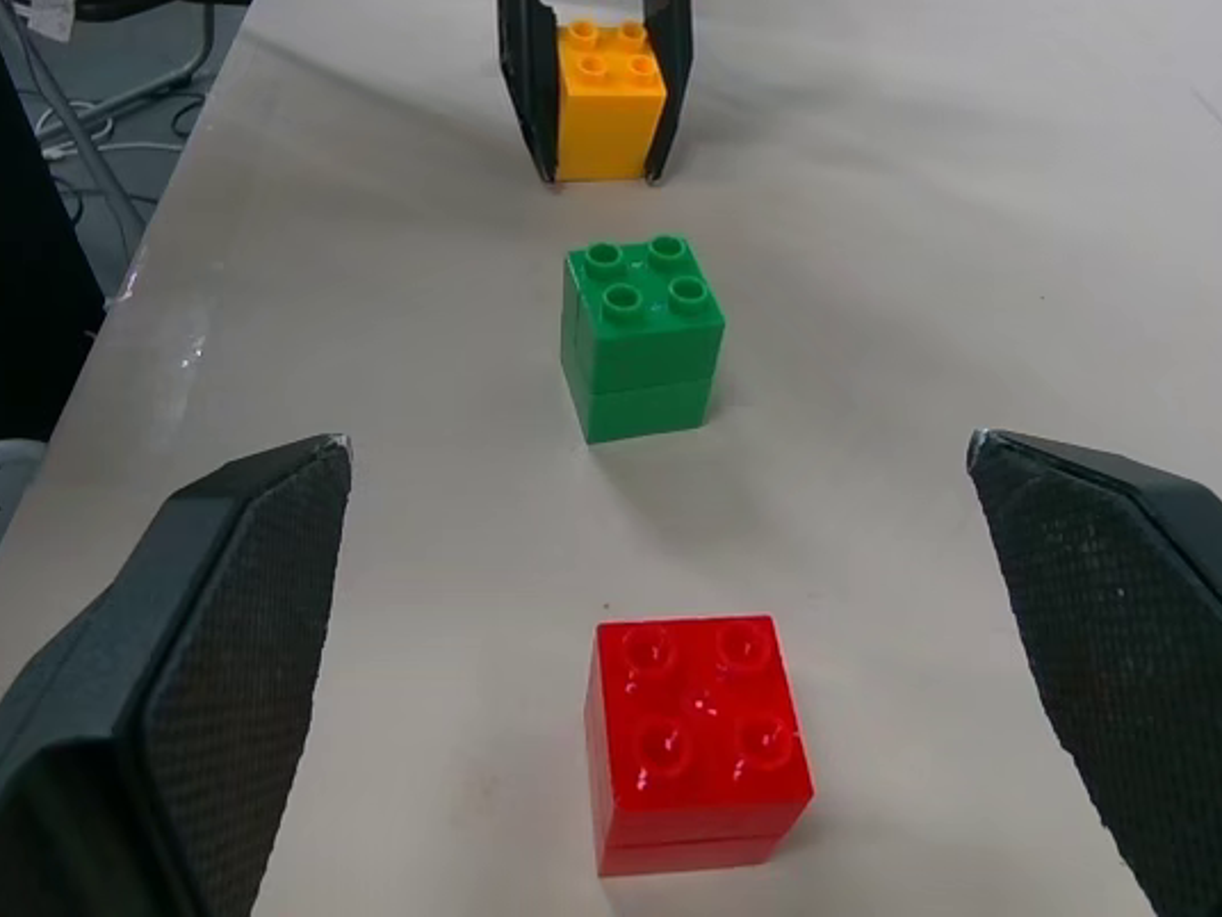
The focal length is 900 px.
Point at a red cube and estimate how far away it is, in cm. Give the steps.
Location: (696, 733)
Edge pixels: (688, 619), (708, 867)
Apparent span = sqrt((708 - 688)^2 + (867 - 619)^2) = 249 px
Real span ≈ 4.3 cm
Depth = focal length * real span / apparent span = 900 * 4.3 / 249 = 15.5 cm
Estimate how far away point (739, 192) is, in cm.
29.9
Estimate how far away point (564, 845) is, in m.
0.158
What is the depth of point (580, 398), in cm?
22.3
